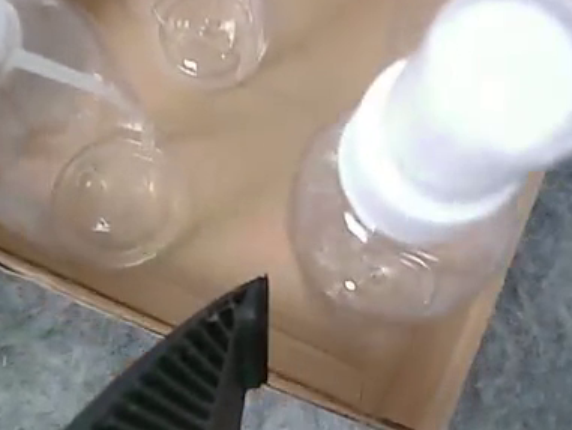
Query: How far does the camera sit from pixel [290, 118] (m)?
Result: 0.218
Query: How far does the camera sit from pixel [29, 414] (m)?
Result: 0.199
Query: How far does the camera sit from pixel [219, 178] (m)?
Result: 0.214
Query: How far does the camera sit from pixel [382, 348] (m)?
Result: 0.202
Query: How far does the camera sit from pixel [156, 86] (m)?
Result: 0.223
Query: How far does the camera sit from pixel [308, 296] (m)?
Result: 0.205
